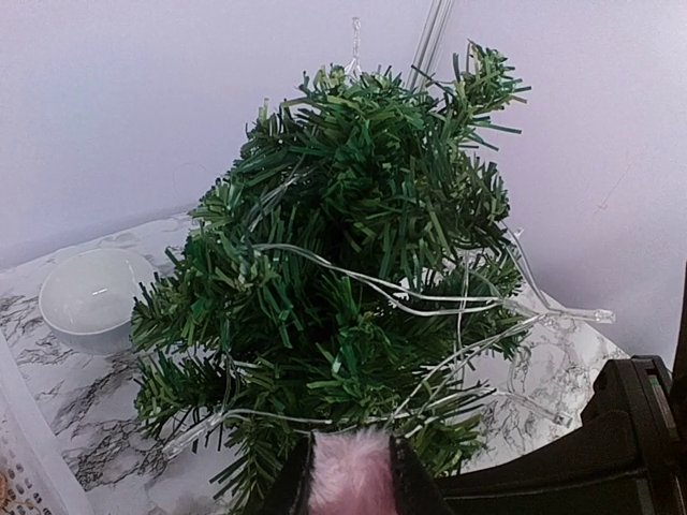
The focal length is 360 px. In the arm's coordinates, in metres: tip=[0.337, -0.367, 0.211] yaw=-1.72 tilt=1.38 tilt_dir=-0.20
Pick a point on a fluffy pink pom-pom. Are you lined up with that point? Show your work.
Fluffy pink pom-pom: at (351, 476)
Going straight down, the gripper lands at: (353, 453)
Error right in the picture: about -0.004 m
Error up in the picture: about -0.012 m
Picture right, in the arm's axes = (cos(yaw), sin(yaw)) = (cos(-1.72), sin(-1.72)) = (-0.149, -0.989)
Picture up, in the arm's axes = (-sin(yaw), cos(yaw)) = (0.989, -0.149)
Move = error right * picture right + error up * picture up = -0.004 * (-0.149, -0.989) + (-0.012) * (0.989, -0.149) = (-0.011, 0.006) m
New position = tip + move = (0.337, -0.367) + (-0.011, 0.006) = (0.326, -0.361) m
Distance to move = sqrt((-0.011)^2 + 0.006^2) = 0.013 m
Lined up (within 0.02 m)? 0.013 < 0.02, so yes
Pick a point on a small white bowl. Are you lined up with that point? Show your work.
Small white bowl: at (87, 294)
Going straight down, the gripper lands at: (353, 453)
Error right in the picture: about -0.235 m
Error up in the picture: about 0.183 m
Picture right, in the arm's axes = (cos(yaw), sin(yaw)) = (cos(-1.72), sin(-1.72)) = (-0.149, -0.989)
Picture up, in the arm's axes = (-sin(yaw), cos(yaw)) = (0.989, -0.149)
Move = error right * picture right + error up * picture up = -0.235 * (-0.149, -0.989) + 0.183 * (0.989, -0.149) = (0.216, 0.205) m
New position = tip + move = (0.337, -0.367) + (0.216, 0.205) = (0.553, -0.162) m
Distance to move = sqrt(0.216^2 + 0.205^2) = 0.298 m
Lined up (within 0.02 m)? 0.298 >= 0.02, so no
